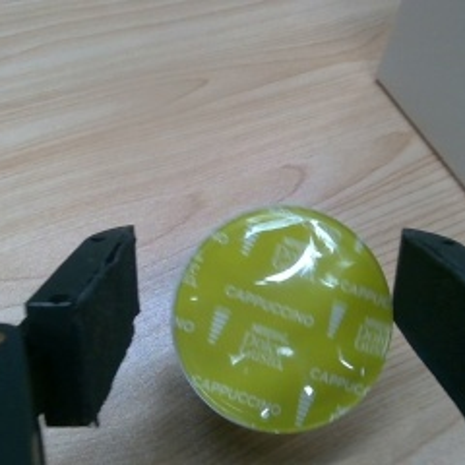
Looking through the camera, the yellow lid is about 94 mm away.
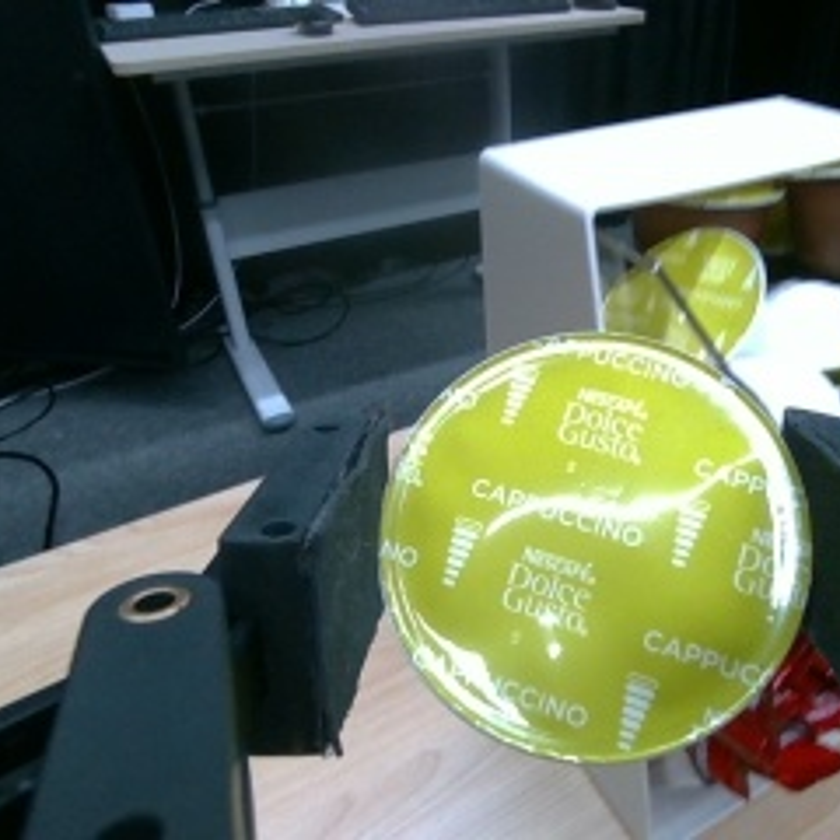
Looking through the camera, the yellow lid located at (596,540) is about 86 mm away.
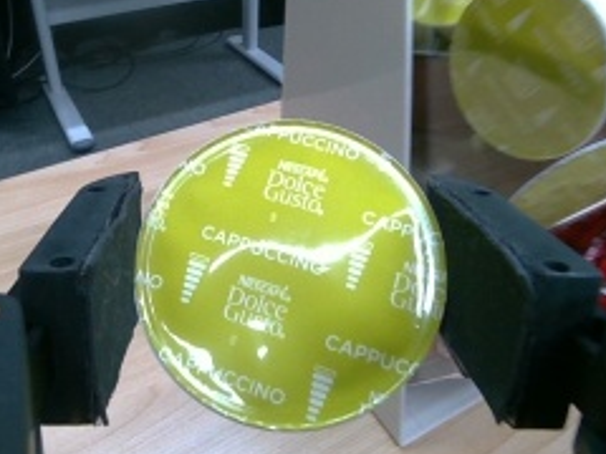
Looking through the camera, the yellow lid located at (291,276) is about 84 mm away.
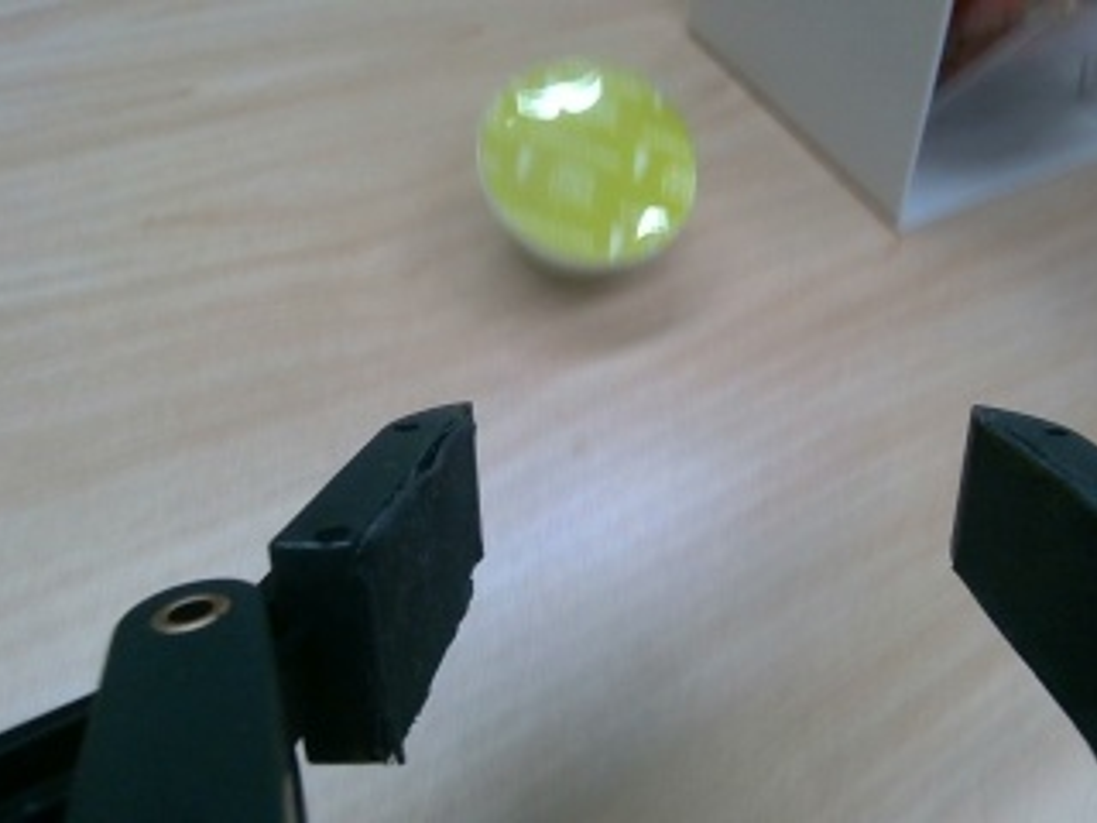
Looking through the camera, the yellow lid is about 180 mm away.
